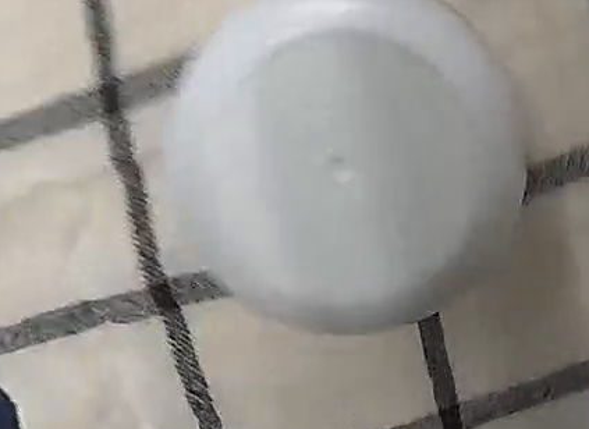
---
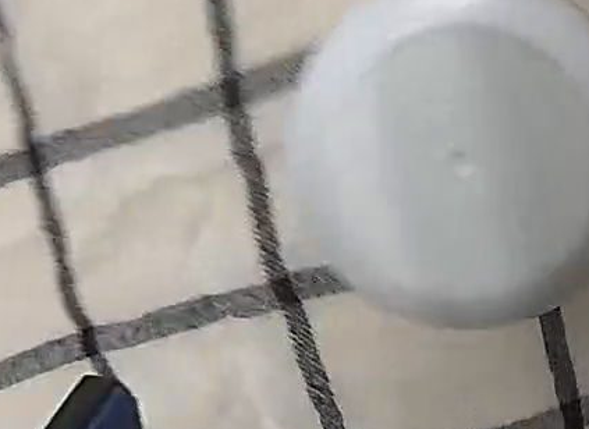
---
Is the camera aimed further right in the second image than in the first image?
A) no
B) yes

A)

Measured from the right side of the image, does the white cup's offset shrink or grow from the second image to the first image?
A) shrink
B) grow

B)

